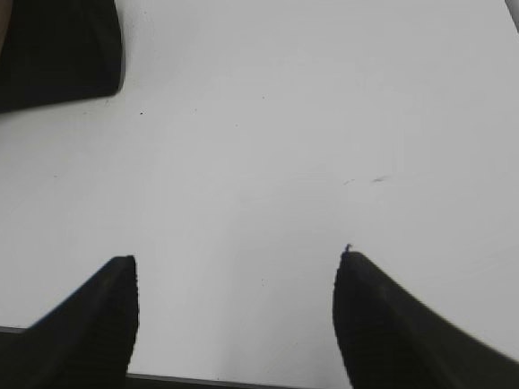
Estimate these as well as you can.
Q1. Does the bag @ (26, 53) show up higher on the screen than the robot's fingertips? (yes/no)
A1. Yes.

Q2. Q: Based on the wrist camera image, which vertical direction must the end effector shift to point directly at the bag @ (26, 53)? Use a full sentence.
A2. From the wrist cam's viewpoint, getting the tool on the bag @ (26, 53) means going up.

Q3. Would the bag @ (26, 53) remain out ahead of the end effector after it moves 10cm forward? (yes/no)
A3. yes

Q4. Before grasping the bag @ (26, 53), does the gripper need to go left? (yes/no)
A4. yes

